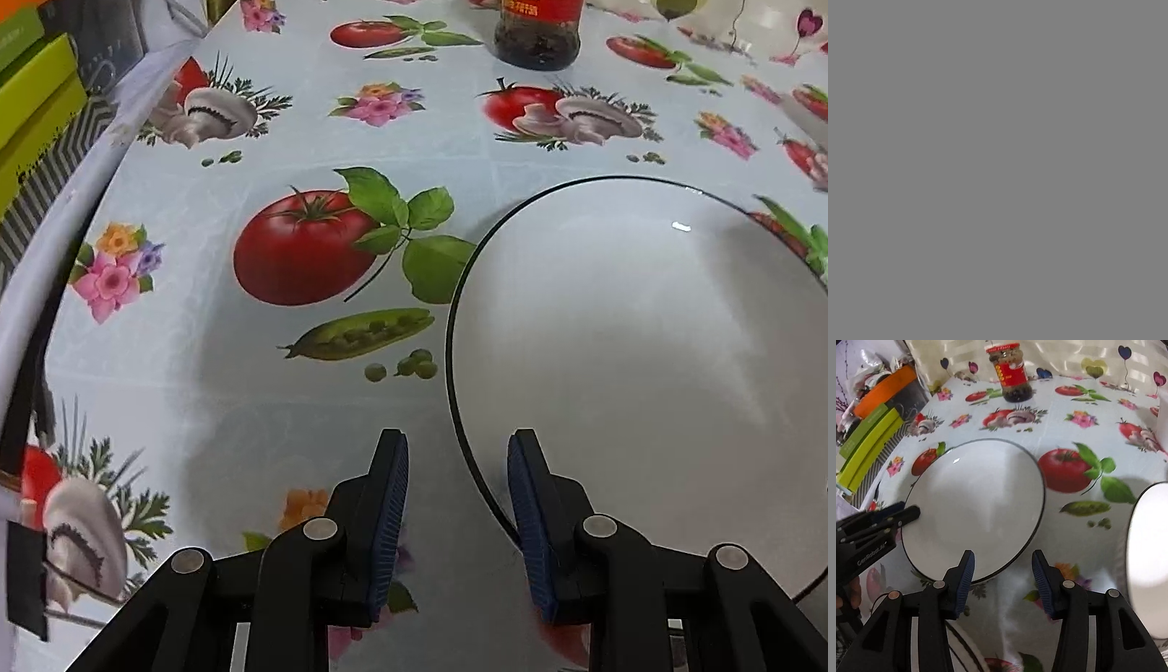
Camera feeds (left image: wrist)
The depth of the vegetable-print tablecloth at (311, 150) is 226 millimetres.
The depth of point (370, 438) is 147 millimetres.
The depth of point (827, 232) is 190 millimetres.
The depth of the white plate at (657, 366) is 147 millimetres.
